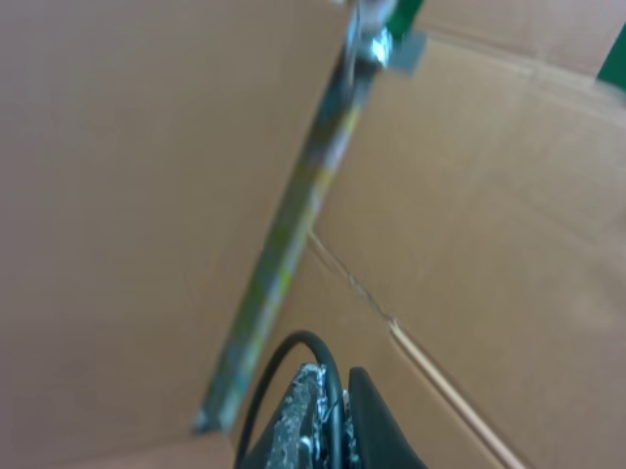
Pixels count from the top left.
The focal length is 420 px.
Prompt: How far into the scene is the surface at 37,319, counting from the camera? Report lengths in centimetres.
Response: The surface at 37,319 sits about 52.8 centimetres away.

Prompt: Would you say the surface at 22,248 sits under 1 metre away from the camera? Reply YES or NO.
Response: YES.

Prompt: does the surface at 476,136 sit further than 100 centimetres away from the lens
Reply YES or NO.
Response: NO.

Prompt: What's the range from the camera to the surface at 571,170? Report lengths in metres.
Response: About 0.340 metres from the camera.

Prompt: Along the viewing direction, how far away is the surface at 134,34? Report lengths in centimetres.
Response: It's 41.6 centimetres away.

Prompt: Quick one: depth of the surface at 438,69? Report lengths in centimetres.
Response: 46.4 centimetres from the camera.

